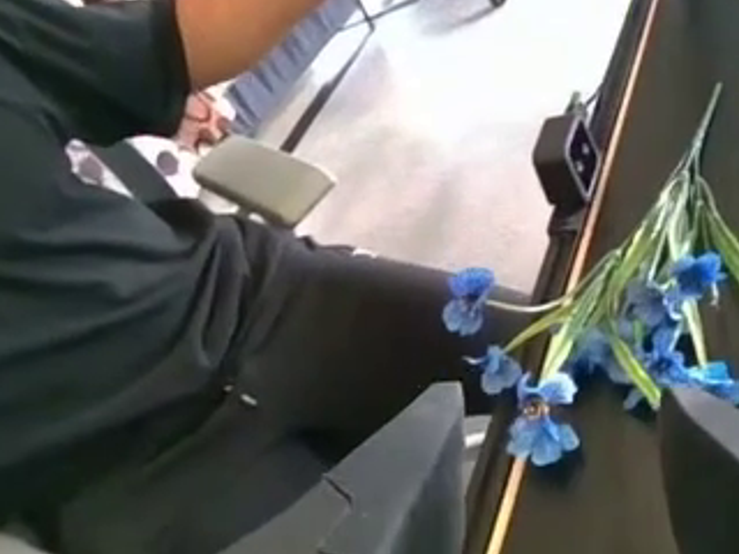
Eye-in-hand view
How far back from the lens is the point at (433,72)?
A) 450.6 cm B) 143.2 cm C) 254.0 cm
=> C)
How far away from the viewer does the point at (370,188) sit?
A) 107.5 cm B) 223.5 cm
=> B)
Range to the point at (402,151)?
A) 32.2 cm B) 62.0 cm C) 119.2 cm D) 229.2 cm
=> D)
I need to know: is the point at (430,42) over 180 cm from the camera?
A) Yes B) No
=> A)
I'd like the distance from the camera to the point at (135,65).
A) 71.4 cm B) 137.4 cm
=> A)
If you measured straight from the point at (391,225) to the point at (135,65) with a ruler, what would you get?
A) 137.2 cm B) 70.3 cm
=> A)
